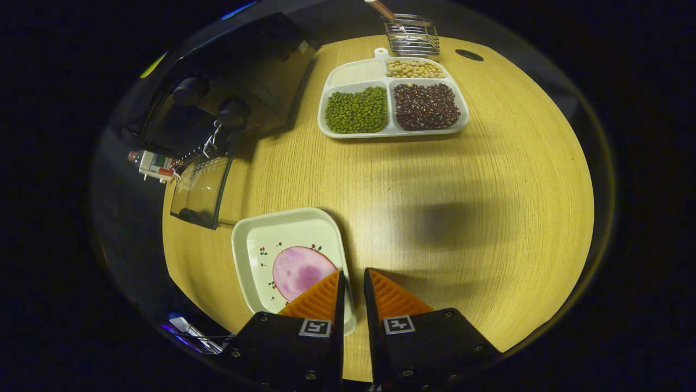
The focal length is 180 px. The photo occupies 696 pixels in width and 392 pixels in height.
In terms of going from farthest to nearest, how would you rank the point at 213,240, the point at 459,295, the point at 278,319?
the point at 213,240
the point at 459,295
the point at 278,319

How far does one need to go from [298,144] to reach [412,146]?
128mm

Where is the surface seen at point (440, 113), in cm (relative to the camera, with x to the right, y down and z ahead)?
(8.6, -9.1, 12.8)

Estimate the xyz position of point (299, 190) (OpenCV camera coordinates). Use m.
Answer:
(-0.052, -0.011, 0.178)

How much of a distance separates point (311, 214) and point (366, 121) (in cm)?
11.4

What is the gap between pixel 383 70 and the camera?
155 millimetres

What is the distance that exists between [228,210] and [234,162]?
90 mm

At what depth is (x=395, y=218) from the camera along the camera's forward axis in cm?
13.9

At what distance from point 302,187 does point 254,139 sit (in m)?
0.144

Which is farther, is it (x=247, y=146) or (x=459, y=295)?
(x=247, y=146)

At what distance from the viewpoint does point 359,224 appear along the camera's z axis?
0.487 feet

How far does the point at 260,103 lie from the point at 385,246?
7.87 inches

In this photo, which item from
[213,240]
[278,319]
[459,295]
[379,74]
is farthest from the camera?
[213,240]

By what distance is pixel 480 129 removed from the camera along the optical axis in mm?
121

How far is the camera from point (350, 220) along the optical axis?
0.500 feet

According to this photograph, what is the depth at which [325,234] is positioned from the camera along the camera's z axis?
0.509ft

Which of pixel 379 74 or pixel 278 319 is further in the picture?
pixel 379 74

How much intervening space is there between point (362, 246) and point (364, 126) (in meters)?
0.125

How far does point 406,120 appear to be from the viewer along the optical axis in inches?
5.44

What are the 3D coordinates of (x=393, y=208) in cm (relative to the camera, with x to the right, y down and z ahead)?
(3.7, 0.8, 14.1)

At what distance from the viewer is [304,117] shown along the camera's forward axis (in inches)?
7.83

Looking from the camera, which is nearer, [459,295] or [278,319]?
[278,319]

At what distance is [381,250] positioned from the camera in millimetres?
138
